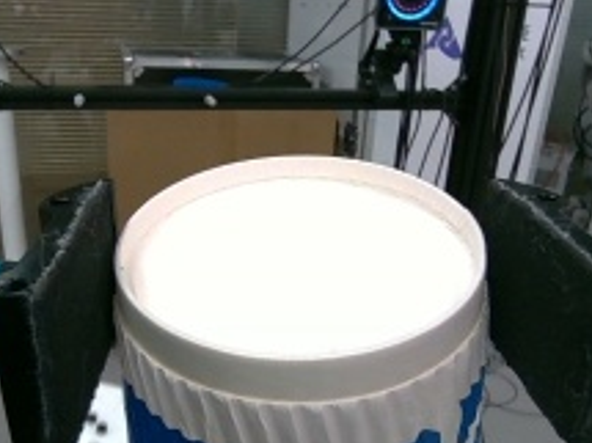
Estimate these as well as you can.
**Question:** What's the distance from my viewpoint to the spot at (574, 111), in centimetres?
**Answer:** 313 centimetres.

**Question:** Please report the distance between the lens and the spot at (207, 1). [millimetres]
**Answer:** 2401 millimetres.

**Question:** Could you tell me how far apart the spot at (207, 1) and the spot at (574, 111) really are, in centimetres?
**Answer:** 191 centimetres.

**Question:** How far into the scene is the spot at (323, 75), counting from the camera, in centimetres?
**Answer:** 222 centimetres.

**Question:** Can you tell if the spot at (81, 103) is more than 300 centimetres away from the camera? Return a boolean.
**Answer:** False

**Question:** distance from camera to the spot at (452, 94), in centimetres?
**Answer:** 131 centimetres.

